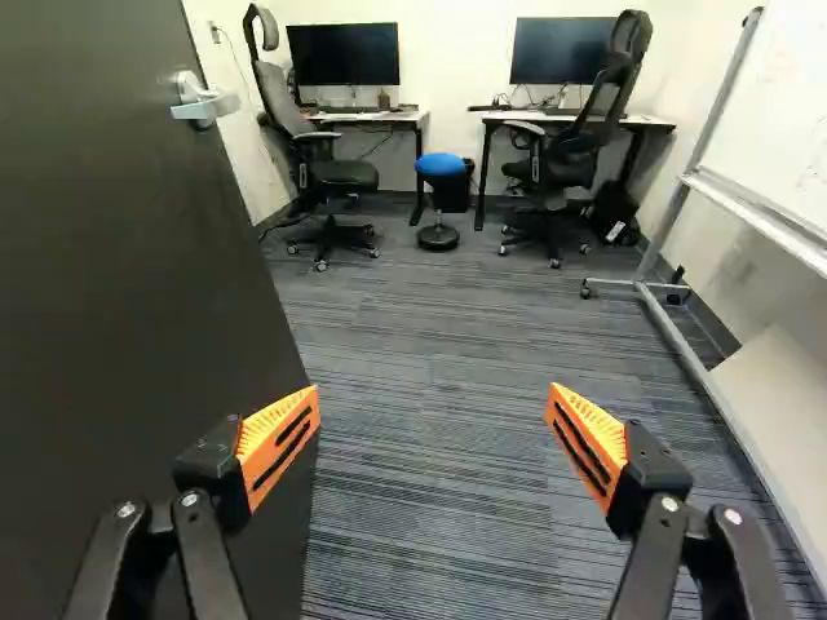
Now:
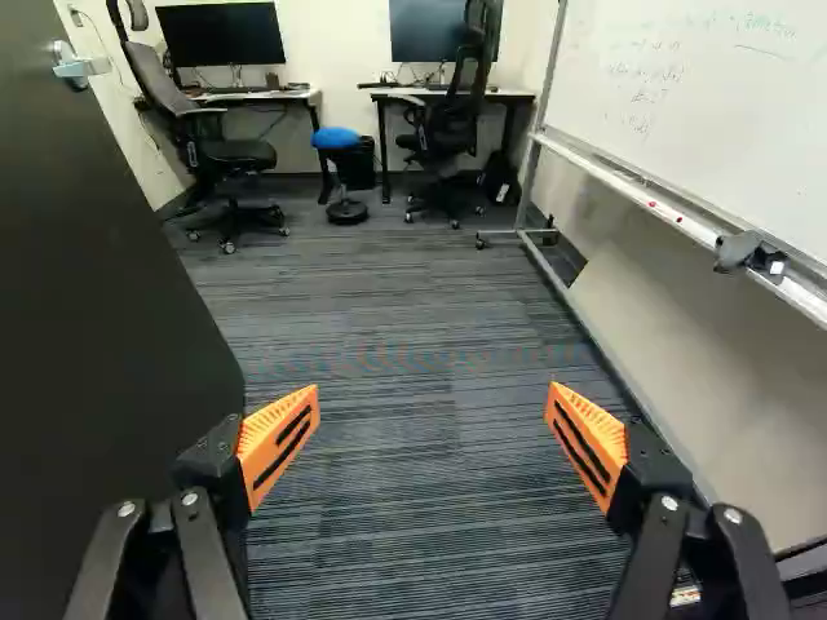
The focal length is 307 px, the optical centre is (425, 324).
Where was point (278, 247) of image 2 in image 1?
[366, 269]
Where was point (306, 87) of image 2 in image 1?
[416, 108]
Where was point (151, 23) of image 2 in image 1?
[281, 43]
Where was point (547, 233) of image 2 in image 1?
[674, 289]
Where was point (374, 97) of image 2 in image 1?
[485, 121]
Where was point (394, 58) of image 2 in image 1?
[512, 80]
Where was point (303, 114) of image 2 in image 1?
[408, 135]
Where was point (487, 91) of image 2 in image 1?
[620, 119]
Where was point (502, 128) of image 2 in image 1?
[622, 157]
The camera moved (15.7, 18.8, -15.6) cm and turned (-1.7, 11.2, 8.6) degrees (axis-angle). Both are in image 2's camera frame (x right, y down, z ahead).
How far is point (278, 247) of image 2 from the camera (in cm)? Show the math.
Same point in image 1: (366, 269)
Lens distortion: small
Without the rotation = (366, 269) rotated by (1.7, -11.2, -8.6) degrees = (291, 271)
Shift in y = 271 - 247 = 24 px
Pixels from centre = 271 - 324 = -53 px
Depth = (focal length * move down - pixels from centre * move ahead) / shift = (307 * 18.8 - (-53) * (-15.6)) / 24 = (5771.6 - 826.8) / 24 = 4944.8 / 24 = 206.0 cm
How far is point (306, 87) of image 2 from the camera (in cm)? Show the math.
Same point in image 1: (416, 108)
Lens distortion: small
Without the rotation = (416, 108) rotated by (1.7, -11.2, -8.6) degrees = (319, 94)
Shift in x = 319 - 306 = 13 px
Pixels from centre = 319 - 425 = -106 px
Depth = (focal length * move right - pixels from centre * move ahead) / shift = (307 * 15.7 - (-106) * (-15.6)) / 13 = (4819.9 - 1653.6) / 13 = 3166.3 / 13 = 243.6 cm
